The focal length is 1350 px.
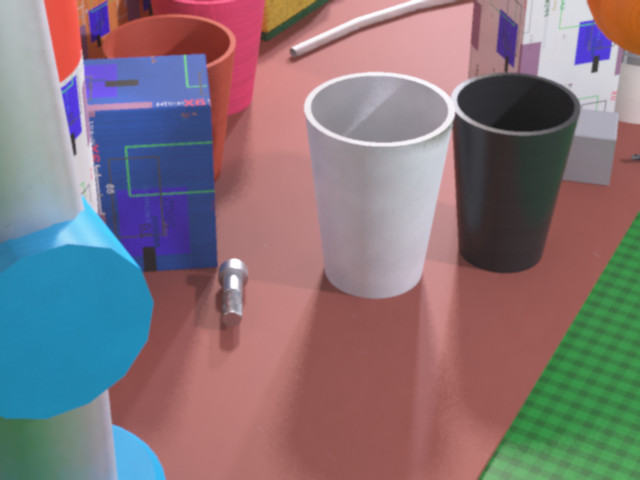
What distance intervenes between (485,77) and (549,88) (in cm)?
3.4

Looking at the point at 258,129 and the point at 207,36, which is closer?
the point at 207,36

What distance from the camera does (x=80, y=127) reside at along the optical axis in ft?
1.926

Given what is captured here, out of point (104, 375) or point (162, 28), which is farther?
point (162, 28)

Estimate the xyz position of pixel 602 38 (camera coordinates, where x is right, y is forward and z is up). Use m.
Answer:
(0.169, 0.805, 0.120)

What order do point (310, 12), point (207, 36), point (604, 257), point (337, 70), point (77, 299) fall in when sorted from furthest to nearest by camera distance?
point (310, 12) → point (337, 70) → point (207, 36) → point (604, 257) → point (77, 299)

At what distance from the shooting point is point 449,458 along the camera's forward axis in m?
0.602

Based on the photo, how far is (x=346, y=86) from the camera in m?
0.690

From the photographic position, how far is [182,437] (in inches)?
24.08

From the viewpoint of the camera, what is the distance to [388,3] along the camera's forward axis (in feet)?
3.258

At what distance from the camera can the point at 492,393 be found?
0.638 meters

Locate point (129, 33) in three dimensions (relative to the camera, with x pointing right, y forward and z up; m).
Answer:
(-0.109, 0.772, 0.118)

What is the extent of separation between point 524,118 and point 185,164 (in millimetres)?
183

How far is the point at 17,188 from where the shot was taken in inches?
16.81

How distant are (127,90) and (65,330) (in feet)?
0.811

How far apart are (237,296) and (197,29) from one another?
0.600 feet

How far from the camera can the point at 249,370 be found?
651 millimetres
